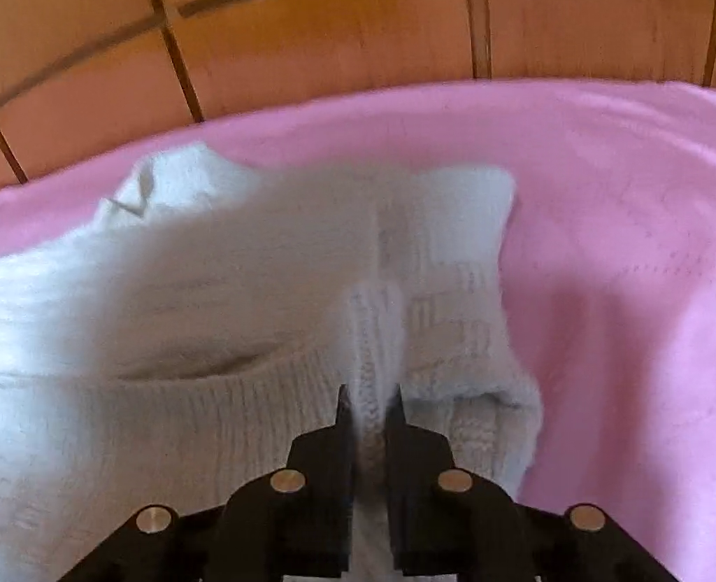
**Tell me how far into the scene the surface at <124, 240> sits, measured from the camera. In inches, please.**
10.6 inches

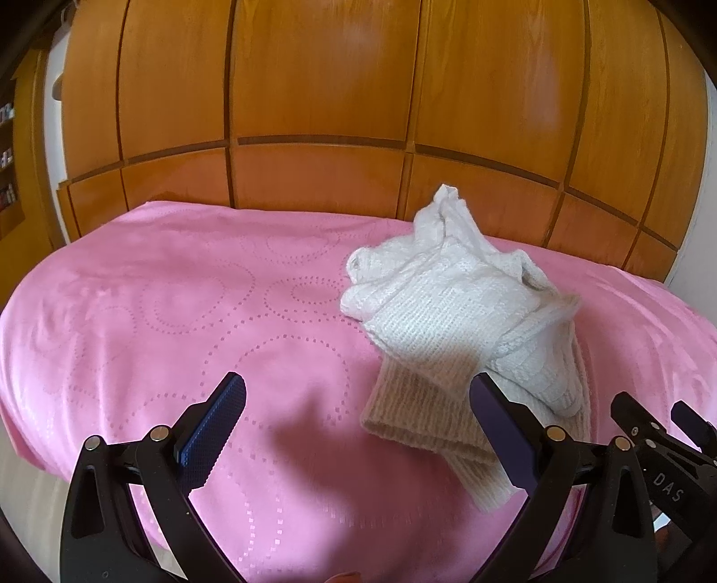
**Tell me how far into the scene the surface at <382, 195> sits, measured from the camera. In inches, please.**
21.7 inches

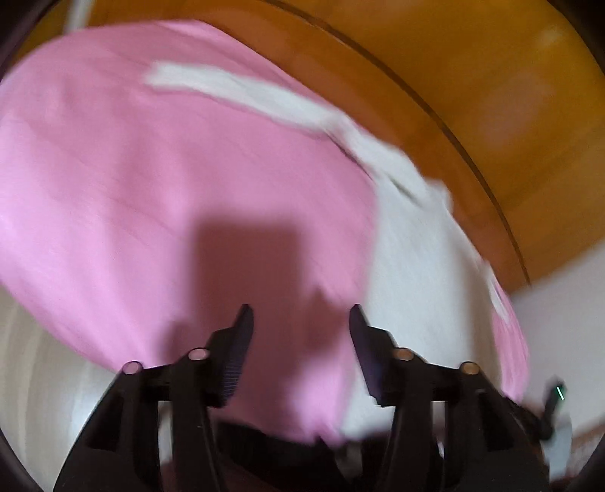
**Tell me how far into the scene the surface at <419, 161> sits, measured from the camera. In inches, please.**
23.8 inches

